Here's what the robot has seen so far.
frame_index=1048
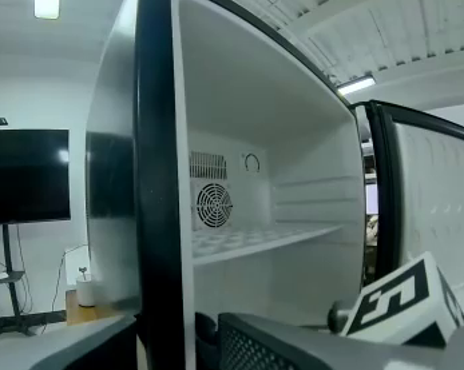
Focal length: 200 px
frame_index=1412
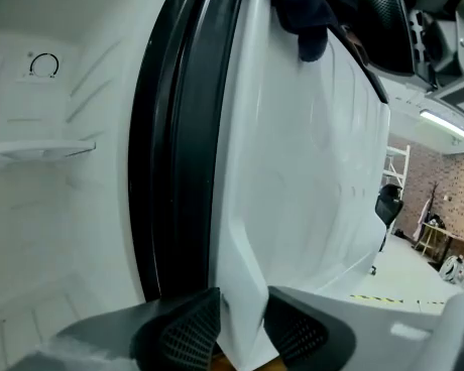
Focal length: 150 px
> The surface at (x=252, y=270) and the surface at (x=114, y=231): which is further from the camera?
the surface at (x=114, y=231)
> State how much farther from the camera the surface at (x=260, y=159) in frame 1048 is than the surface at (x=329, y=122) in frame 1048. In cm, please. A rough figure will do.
11 cm
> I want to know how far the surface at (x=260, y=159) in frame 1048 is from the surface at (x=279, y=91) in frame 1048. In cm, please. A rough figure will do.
23 cm
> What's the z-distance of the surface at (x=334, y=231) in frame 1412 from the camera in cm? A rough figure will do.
20 cm
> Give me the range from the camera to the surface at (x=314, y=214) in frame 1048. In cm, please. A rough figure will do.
41 cm
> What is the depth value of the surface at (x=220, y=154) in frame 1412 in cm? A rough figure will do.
10 cm
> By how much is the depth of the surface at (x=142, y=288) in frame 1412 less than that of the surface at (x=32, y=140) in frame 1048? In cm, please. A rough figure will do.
90 cm
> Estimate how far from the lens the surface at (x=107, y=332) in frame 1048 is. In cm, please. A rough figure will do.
6 cm
